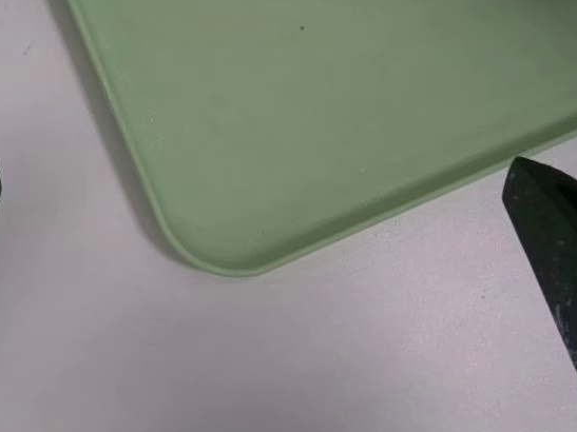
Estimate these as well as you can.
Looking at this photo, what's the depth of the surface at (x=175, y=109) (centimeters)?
around 27.4 cm

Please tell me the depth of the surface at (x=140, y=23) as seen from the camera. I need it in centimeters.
around 27.0 cm

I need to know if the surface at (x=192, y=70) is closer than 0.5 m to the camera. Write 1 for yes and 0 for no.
1

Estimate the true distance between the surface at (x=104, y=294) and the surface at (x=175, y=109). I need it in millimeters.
around 80 mm

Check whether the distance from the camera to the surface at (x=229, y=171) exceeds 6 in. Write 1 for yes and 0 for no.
1

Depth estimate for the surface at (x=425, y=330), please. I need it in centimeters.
around 30.4 cm

